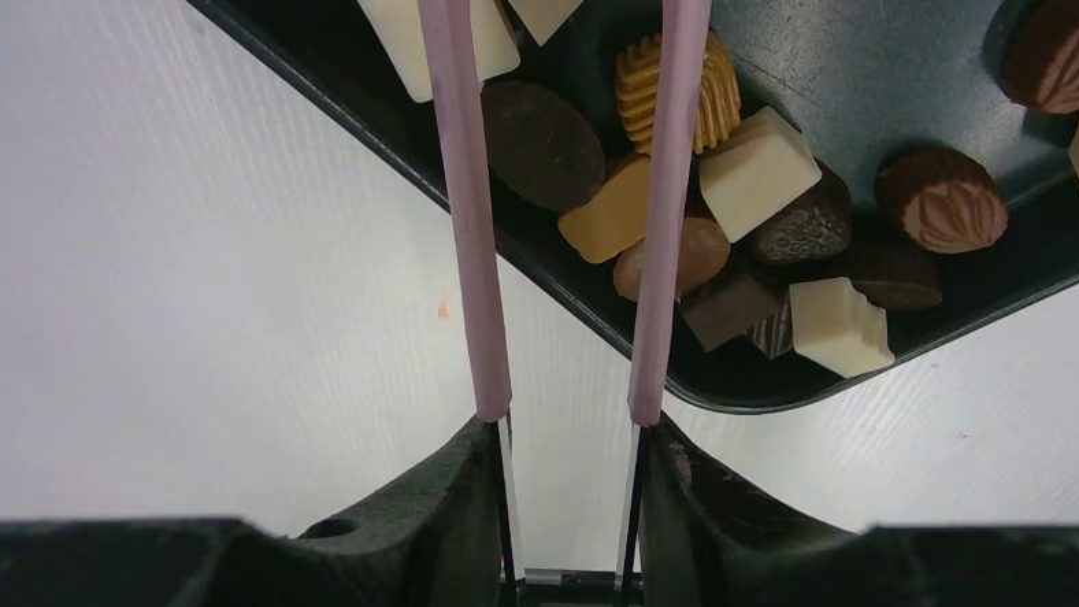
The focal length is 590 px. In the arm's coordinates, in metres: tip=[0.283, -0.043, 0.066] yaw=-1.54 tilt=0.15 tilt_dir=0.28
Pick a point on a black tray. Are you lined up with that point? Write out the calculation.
Black tray: pixel (874, 69)
Where the gripper would land: (575, 318)
Offset right in the image ≈ 0.074 m
Offset up in the image ≈ 0.064 m
Image right, in the arm's axes = (cos(yaw), sin(yaw)) = (cos(-1.54), sin(-1.54)) = (0.031, -1.000)
Image up, in the arm's axes = (-sin(yaw), cos(yaw)) = (1.000, 0.031)
Move = offset right * image right + offset up * image up = 0.074 * (0.031, -1.000) + 0.064 * (1.000, 0.031) = (0.066, -0.072) m
Target = tip + move = (0.283, -0.043) + (0.066, -0.072) = (0.349, -0.115) m
Distance to move = sqrt(0.066^2 + (-0.072)^2) = 0.098 m
Lined up (within 0.02 m)? 0.098 >= 0.02, so no
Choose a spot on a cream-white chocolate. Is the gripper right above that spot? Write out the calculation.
Cream-white chocolate: pixel (837, 322)
Where the gripper would land: (575, 318)
Offset right in the image ≈ 0.071 m
Offset up in the image ≈ 0.008 m
Image right, in the arm's axes = (cos(yaw), sin(yaw)) = (cos(-1.54), sin(-1.54)) = (0.031, -1.000)
Image up, in the arm's axes = (-sin(yaw), cos(yaw)) = (1.000, 0.031)
Move = offset right * image right + offset up * image up = 0.071 * (0.031, -1.000) + 0.008 * (1.000, 0.031) = (0.010, -0.071) m
Target = tip + move = (0.283, -0.043) + (0.010, -0.071) = (0.293, -0.114) m
Distance to move = sqrt(0.010^2 + (-0.071)^2) = 0.072 m
Lined up (within 0.02 m)? 0.072 >= 0.02, so no
